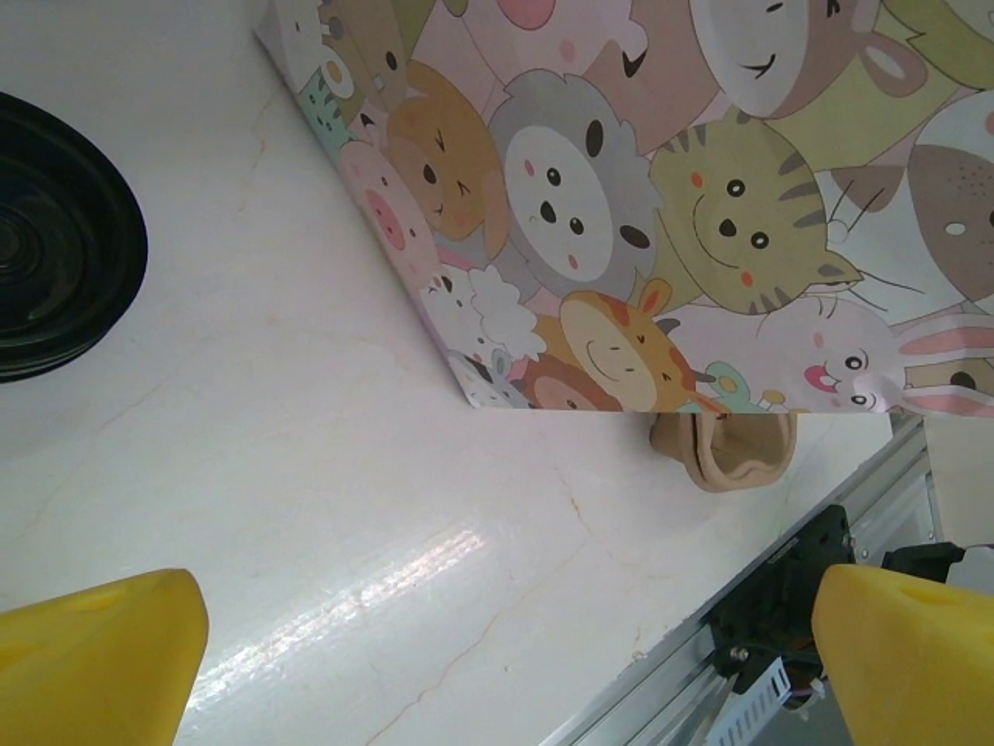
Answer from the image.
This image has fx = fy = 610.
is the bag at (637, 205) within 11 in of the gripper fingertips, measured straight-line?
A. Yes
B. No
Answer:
A
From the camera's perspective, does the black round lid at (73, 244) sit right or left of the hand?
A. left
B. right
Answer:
A
